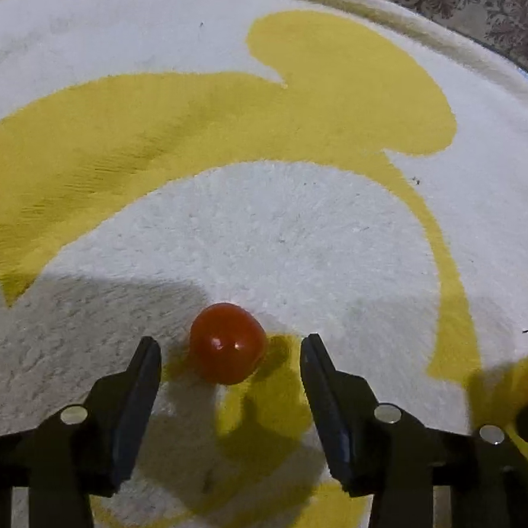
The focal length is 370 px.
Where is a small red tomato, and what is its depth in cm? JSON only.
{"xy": [229, 342], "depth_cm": 11.4}
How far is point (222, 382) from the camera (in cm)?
12.0
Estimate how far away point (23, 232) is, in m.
0.133
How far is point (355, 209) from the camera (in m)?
0.168
